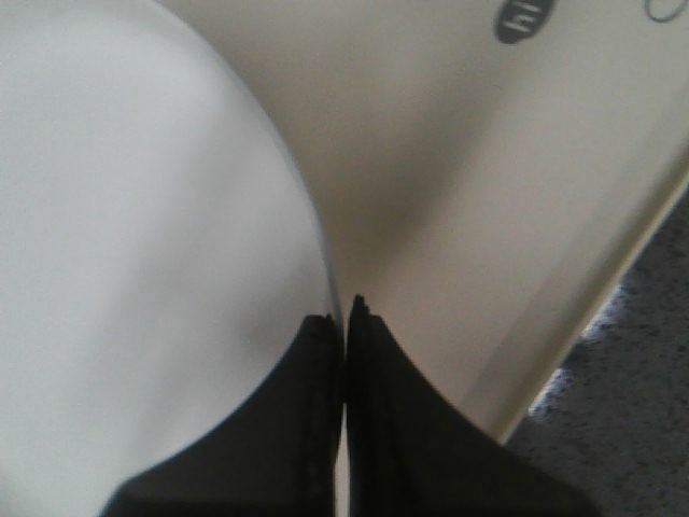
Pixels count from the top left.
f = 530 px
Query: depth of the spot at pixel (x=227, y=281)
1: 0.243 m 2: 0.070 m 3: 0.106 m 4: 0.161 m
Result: 4
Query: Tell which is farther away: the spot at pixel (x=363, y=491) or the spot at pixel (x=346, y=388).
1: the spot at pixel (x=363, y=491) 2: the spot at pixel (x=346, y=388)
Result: 2
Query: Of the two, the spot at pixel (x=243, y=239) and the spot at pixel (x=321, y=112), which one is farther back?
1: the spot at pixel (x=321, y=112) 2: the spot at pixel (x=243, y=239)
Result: 1
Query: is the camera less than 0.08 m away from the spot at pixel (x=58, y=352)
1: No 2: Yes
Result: 1
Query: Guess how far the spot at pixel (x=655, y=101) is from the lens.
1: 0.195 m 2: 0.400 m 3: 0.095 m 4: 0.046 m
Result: 1
